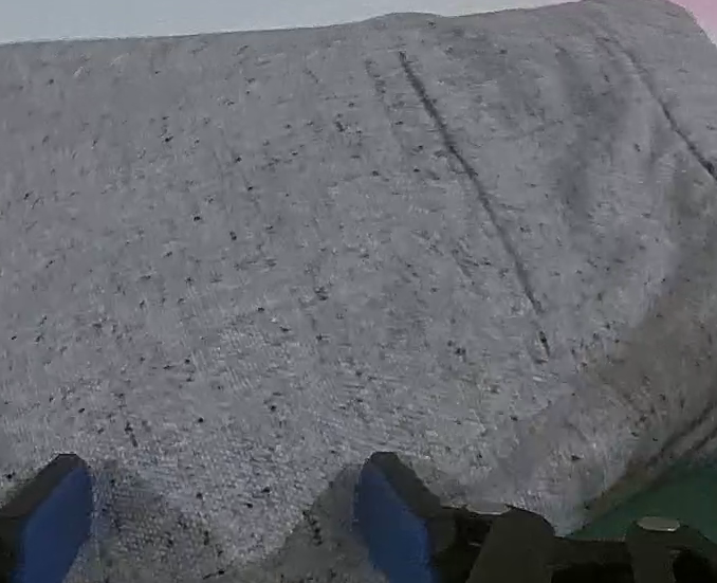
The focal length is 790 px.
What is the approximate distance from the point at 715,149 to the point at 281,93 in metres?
0.131

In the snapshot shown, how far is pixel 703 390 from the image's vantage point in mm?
177

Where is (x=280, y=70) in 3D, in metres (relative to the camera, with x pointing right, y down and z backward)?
(-0.023, -0.069, -0.243)

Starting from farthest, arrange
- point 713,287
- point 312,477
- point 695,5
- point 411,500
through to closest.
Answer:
1. point 695,5
2. point 713,287
3. point 312,477
4. point 411,500

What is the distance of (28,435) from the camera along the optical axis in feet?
0.524

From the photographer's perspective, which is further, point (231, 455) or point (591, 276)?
point (591, 276)

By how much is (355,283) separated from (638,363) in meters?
0.070

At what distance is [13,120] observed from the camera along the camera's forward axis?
0.228 metres

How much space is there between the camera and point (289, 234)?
202mm

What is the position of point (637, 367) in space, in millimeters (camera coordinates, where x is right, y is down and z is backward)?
(65, 17, -177)

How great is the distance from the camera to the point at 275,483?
153 mm

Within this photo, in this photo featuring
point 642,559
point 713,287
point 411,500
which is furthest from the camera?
point 713,287

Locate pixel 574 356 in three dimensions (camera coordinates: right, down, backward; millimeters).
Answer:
(50, 15, -180)

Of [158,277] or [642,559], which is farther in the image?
[158,277]

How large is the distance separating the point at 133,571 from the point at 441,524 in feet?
0.217

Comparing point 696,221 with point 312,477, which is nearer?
point 312,477

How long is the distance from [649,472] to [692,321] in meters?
0.037

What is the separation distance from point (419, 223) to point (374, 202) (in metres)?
0.014

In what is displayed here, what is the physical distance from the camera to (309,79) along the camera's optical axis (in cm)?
24.0

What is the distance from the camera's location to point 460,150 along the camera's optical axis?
0.726 ft

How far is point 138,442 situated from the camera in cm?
15.9

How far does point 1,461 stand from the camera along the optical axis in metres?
0.155

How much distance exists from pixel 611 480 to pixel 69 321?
5.20 inches
